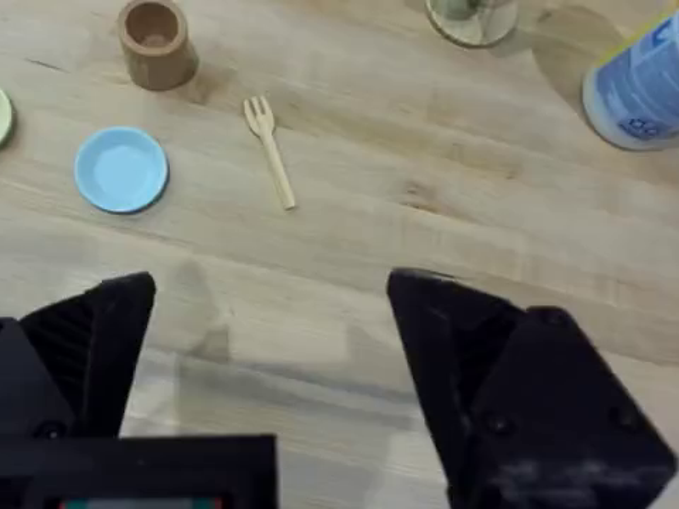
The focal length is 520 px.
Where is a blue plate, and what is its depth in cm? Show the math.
Pixel: (120, 161)
Edges: (75, 170), (167, 170)
Size in the image = 167 - 75 = 92 px
Real size ~ 7.8 cm
Distance = focal length * real size / size in the image = 520 * 7.8 / 92 = 44.1 cm
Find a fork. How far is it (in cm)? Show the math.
Pixel: (258, 112)
Edges: (252, 98), (295, 204)
Size in the image = sqrt((295 - 252)**2 + (204 - 98)**2) = 114 px
Real size ~ 11.0 cm
Distance = focal length * real size / size in the image = 520 * 11.0 / 114 = 50.2 cm
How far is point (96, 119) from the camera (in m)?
0.47
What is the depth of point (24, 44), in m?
0.47
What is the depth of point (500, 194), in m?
0.51
